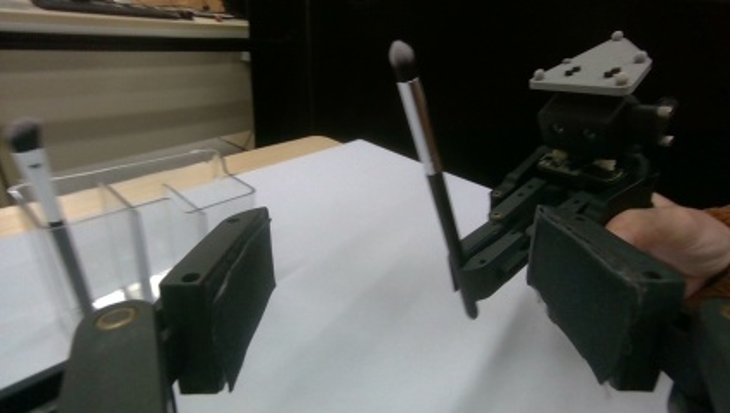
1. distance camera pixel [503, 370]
0.273 meters
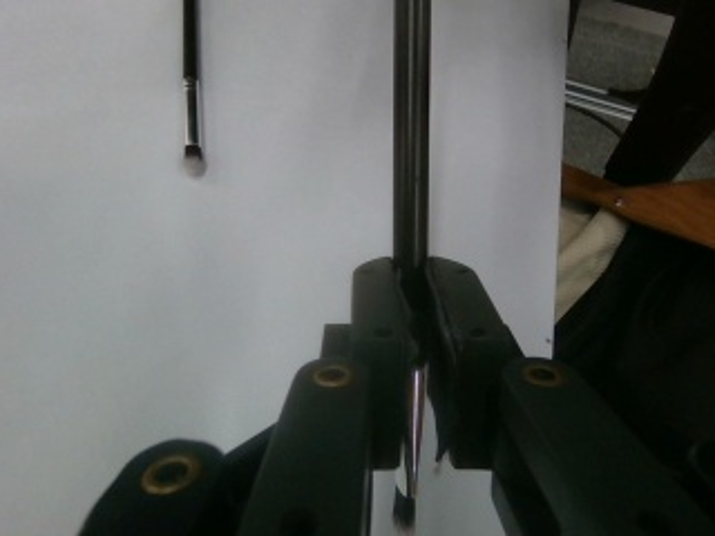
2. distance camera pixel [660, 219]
0.270 meters
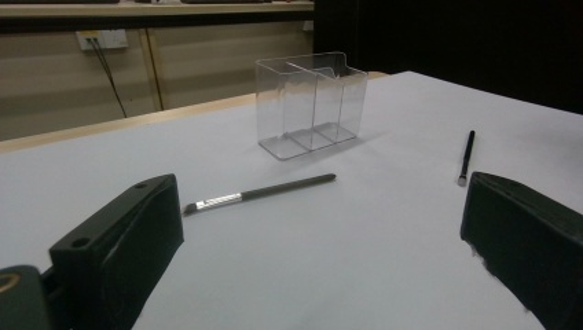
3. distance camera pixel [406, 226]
0.259 meters
